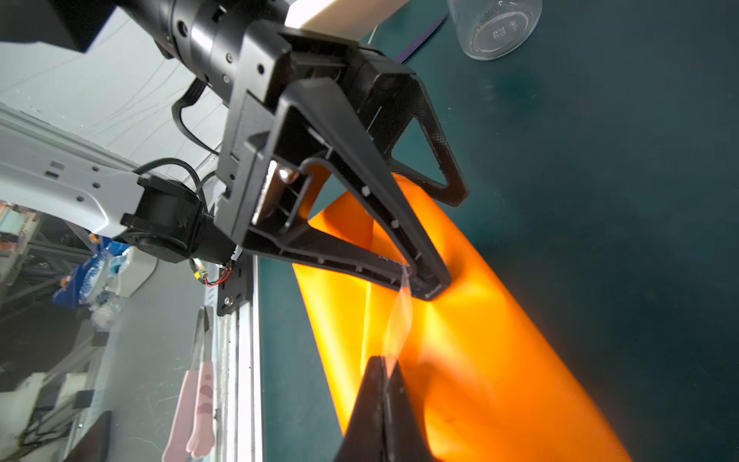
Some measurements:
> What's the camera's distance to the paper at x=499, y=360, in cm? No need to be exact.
9 cm
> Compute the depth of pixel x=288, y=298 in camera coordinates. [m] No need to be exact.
0.34 m
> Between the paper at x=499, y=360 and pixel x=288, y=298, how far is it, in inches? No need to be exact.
12 in
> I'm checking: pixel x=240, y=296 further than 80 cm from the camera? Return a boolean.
False
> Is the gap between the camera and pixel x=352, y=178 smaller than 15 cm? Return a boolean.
True
